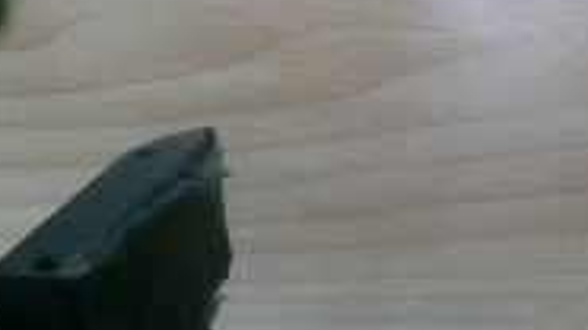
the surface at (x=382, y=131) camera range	14.8 cm
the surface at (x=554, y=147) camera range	13.9 cm
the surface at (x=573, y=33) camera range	15.8 cm
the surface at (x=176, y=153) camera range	9.0 cm
